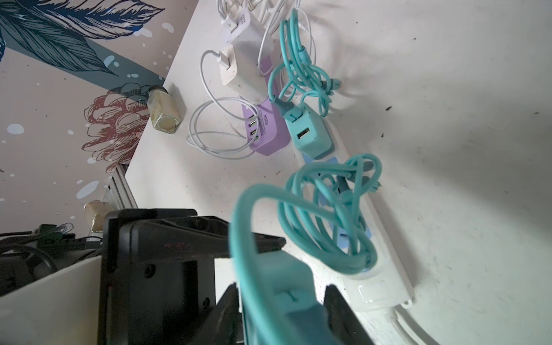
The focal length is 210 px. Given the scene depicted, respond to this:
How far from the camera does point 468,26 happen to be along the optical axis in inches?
7.60

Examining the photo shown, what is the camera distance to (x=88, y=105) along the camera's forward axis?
525 millimetres

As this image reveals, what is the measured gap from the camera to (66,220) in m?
0.620

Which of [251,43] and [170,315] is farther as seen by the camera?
[251,43]

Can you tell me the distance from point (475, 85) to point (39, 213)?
91.6 centimetres

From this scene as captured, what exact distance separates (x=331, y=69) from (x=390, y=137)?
0.376ft

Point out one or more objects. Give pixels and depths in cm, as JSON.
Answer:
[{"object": "long white power strip", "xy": [382, 292], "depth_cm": 17.5}]

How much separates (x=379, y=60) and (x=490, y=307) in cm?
23.6

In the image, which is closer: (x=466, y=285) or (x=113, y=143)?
(x=466, y=285)

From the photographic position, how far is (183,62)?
0.496 m

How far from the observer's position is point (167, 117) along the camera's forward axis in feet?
1.434

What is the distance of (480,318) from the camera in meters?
0.159

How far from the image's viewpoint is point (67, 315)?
97 mm

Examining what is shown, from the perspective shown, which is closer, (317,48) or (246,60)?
(246,60)

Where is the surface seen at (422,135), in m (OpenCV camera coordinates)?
(0.143, -0.034, 0.201)

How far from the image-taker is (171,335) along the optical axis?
0.130 m

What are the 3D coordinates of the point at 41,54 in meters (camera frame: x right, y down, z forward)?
(-0.476, -0.222, 0.438)

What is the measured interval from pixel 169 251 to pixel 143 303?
0.031 meters
